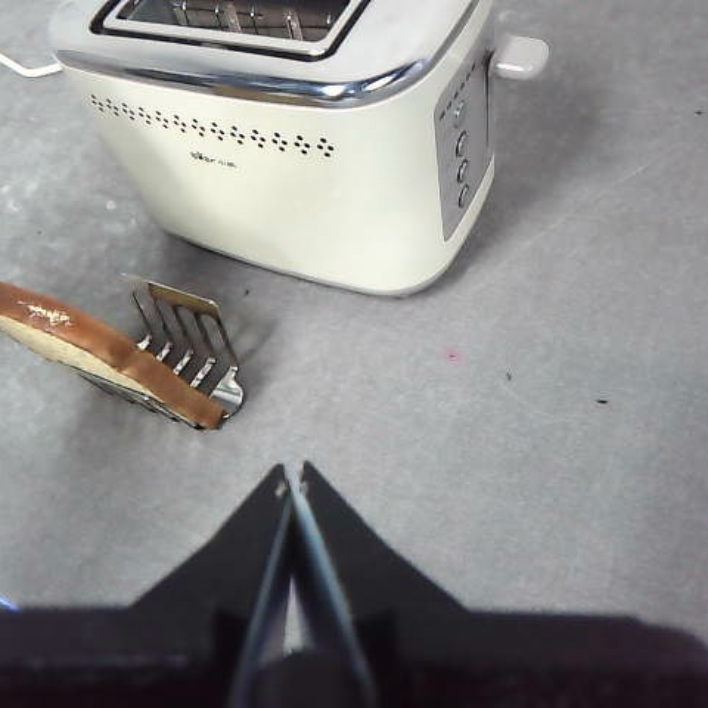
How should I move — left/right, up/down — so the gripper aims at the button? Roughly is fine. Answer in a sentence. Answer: In its own frame, the gripper should go toward the button by 4 inches right and 2 inches up.
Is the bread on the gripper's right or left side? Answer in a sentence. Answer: In the photo, the bread is found to the left of the gripper.
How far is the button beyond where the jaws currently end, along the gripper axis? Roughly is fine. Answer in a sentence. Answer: The approach depth from the fingertips to the button is about 11 inches.
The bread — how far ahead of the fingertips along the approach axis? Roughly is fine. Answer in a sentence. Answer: The remaining forward travel before the fingers are even with the bread is 8 inches.
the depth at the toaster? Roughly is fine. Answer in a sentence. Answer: From the viewpoint of this photo, the toaster is 14 inches away.
